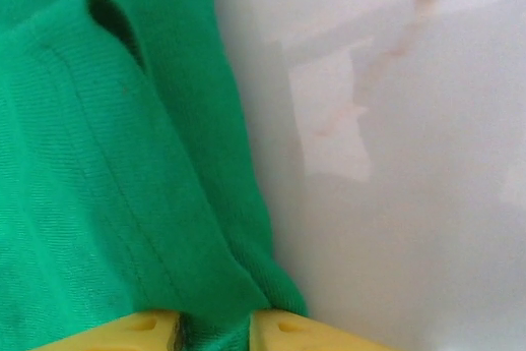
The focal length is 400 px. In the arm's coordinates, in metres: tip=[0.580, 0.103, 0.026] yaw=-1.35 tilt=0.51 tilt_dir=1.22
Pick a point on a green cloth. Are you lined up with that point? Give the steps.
Green cloth: pixel (73, 186)
Going straight down, the gripper lands at: (218, 322)
Error right in the image ≈ -0.032 m
Error up in the image ≈ 0.032 m
Image right, in the arm's axes = (cos(yaw), sin(yaw)) = (cos(-1.35), sin(-1.35)) = (0.219, -0.976)
Image up, in the arm's axes = (-sin(yaw), cos(yaw)) = (0.976, 0.219)
Move = error right · image right + error up · image up = -0.032 · (0.219, -0.976) + 0.032 · (0.976, 0.219) = (0.024, 0.038) m
Goal = tip + move = (0.580, 0.103) + (0.024, 0.038) = (0.604, 0.141) m
Length of the move = √(0.024² + 0.038²) = 0.045 m
Lined up (within 0.02 m)? 0.045 ≥ 0.02, so no
